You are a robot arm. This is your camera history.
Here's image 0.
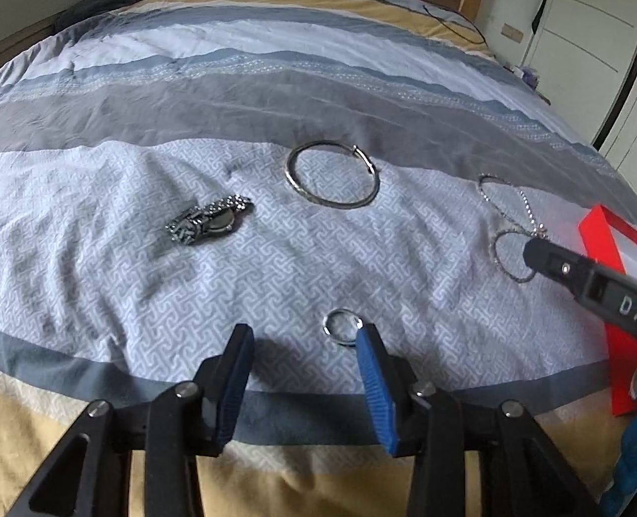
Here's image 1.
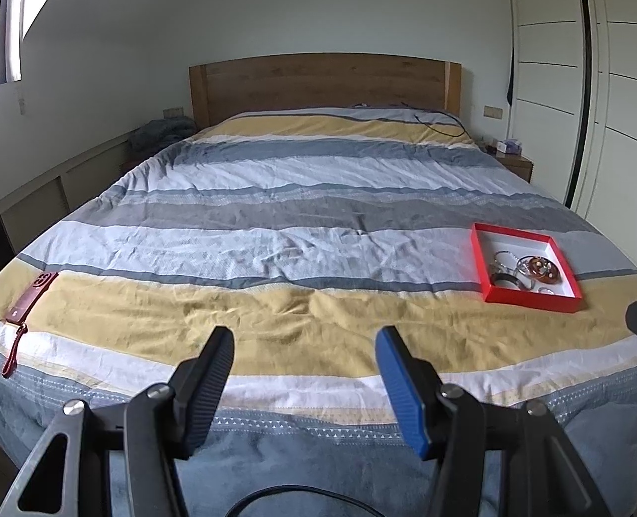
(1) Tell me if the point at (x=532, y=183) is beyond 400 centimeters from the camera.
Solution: nope
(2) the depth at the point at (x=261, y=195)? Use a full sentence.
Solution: The camera is separated from the point at (x=261, y=195) by 81.8 centimeters.
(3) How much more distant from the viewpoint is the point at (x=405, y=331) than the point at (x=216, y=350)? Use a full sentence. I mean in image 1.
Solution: The depth offset of the point at (x=405, y=331) relative to the point at (x=216, y=350) is 30.6 centimeters.
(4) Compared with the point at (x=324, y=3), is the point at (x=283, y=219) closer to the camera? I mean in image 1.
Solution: yep
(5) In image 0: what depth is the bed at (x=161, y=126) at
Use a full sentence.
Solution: Along the camera's viewing axis, the bed at (x=161, y=126) is 22.4 centimeters out.
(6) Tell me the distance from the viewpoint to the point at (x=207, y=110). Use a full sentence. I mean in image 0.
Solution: Relative to the camera, the point at (x=207, y=110) sits at a depth of 24.3 centimeters.
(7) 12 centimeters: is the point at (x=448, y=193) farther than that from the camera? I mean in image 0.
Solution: yep
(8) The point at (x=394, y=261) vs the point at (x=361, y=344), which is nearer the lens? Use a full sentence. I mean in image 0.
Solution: Of the point at (x=394, y=261) and the point at (x=361, y=344), the one in front from the camera's view is the point at (x=361, y=344).
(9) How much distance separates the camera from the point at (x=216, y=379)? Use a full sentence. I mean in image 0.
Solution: The point at (x=216, y=379) is at a depth of 7.8 centimeters.
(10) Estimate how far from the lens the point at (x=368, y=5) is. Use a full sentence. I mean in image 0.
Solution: Along the camera's viewing axis, the point at (x=368, y=5) is 88.7 centimeters out.
